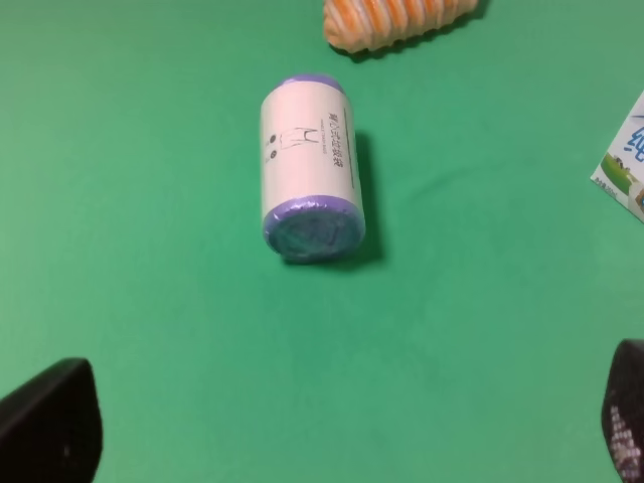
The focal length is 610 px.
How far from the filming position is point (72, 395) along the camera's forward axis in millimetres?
105

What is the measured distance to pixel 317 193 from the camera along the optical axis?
0.350 metres

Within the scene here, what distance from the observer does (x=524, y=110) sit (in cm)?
47.0

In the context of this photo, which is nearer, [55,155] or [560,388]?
[560,388]

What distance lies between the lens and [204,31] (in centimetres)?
50.6

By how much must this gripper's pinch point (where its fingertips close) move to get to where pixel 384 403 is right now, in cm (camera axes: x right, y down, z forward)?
(2.9, 6.0, 22.5)

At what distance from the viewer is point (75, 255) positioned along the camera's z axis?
0.394 metres

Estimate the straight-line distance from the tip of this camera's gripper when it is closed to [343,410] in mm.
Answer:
231

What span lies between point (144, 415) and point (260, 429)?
0.213 ft

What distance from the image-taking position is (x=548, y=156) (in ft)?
1.465

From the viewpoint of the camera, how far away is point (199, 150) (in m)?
0.441

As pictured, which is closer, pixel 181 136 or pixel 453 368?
pixel 453 368

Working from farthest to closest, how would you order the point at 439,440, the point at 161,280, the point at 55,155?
1. the point at 55,155
2. the point at 161,280
3. the point at 439,440

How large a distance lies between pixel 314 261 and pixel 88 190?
6.49 inches

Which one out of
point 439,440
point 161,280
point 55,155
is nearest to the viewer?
point 439,440

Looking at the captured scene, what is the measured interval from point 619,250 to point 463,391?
0.150m

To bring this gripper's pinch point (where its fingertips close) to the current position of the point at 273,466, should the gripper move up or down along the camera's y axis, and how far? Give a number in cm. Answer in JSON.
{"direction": "down", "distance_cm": 8.9}

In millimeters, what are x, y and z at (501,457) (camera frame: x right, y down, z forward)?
(95, 116, 336)

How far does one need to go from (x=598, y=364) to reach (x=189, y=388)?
24.0cm

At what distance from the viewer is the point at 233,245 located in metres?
0.401

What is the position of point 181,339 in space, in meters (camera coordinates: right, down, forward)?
(-0.087, 0.056, 0.366)

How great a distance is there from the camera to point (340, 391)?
13.84 inches

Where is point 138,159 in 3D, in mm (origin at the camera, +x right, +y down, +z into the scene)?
(-134, -61, 436)

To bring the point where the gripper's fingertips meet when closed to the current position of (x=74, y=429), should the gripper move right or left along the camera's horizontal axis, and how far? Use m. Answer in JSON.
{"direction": "left", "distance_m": 0.047}

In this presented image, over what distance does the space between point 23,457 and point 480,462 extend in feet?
0.945

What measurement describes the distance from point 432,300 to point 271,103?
0.542 feet

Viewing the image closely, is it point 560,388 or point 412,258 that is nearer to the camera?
point 560,388
